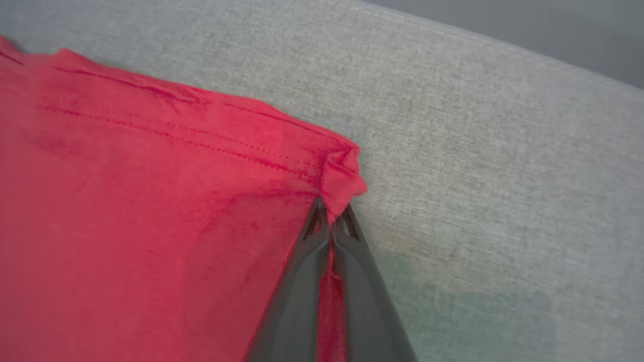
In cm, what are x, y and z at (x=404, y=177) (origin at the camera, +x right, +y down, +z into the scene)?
(3.8, -0.1, 11.3)

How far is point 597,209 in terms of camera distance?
0.363 feet

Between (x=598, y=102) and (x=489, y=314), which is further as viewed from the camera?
(x=598, y=102)

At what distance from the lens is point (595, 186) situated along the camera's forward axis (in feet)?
0.37

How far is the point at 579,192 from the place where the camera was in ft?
0.37

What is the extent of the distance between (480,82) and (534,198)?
2.47 inches

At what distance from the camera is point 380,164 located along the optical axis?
4.55 inches

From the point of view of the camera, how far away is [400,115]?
0.395 feet

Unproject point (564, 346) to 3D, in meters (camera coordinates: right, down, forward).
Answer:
(0.103, 0.071, 0.098)

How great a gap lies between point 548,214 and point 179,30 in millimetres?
203

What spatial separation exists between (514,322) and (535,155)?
3.02 inches

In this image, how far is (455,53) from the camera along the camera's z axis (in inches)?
5.10

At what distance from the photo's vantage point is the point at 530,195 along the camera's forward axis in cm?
11.2

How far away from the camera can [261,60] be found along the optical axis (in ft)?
0.42

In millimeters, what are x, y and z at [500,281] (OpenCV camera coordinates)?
(76, 44, 103)

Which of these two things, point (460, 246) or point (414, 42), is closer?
point (460, 246)

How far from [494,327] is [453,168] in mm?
69

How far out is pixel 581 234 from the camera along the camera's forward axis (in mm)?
108

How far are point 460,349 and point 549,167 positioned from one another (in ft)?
0.30

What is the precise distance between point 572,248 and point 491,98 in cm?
7.9

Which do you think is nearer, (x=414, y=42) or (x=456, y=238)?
(x=456, y=238)
